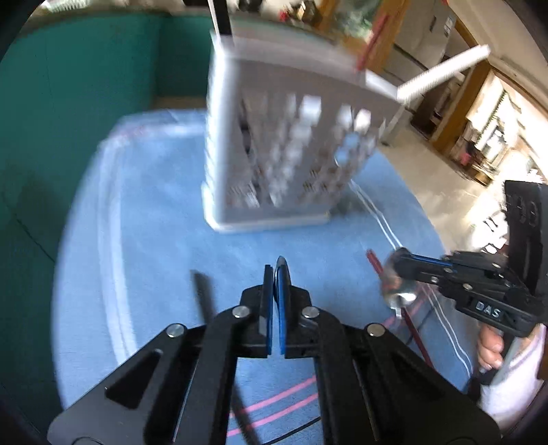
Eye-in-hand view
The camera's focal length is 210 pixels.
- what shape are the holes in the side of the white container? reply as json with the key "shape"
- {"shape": "elongated slots"}
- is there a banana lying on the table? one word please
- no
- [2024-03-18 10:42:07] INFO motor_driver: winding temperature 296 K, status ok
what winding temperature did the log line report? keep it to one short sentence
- the winding temperature was 296 K.
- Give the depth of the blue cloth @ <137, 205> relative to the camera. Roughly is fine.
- The camera is 18 cm from the blue cloth @ <137, 205>.
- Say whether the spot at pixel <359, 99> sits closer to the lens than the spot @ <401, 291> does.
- Yes
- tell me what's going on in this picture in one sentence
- a black gripper points at a blue striped cloth with a white slotted container and a few utensils on it, while a hand holds another black device on the right.
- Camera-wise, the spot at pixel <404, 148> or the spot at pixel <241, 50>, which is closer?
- It's the spot at pixel <241, 50>.
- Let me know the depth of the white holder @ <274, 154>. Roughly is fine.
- It's about 14 cm away.
